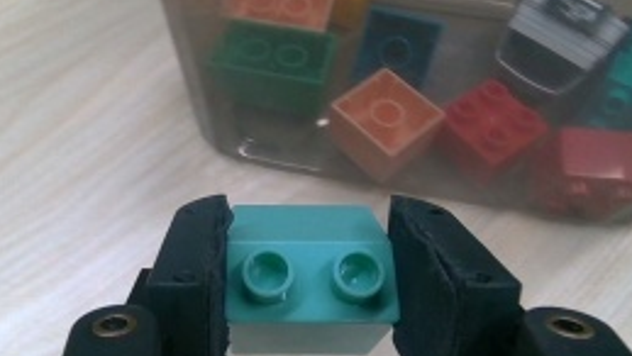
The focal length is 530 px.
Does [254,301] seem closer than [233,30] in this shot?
Yes

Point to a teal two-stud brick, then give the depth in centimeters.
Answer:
(308, 279), 8.6 centimeters

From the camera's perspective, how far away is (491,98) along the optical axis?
168 millimetres

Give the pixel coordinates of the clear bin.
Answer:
(296, 101)

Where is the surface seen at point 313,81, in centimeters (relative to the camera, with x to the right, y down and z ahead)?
(-0.1, -3.1, 17.3)

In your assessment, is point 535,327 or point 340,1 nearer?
point 535,327

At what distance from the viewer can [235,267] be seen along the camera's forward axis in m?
0.086

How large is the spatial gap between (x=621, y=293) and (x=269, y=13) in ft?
0.551

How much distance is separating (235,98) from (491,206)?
11.3 centimetres

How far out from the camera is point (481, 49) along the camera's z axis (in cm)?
15.0

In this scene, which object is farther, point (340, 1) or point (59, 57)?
point (59, 57)

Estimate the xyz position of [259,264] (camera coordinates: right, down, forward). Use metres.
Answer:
(-0.009, 0.014, 0.085)

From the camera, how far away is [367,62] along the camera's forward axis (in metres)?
0.161

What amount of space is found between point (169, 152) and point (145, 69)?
0.167 feet

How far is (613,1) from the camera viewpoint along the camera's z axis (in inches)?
5.07

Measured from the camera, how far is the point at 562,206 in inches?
8.44

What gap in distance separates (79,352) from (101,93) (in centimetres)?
20.2

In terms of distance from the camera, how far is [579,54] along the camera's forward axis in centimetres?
14.6

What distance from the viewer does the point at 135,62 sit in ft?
0.827
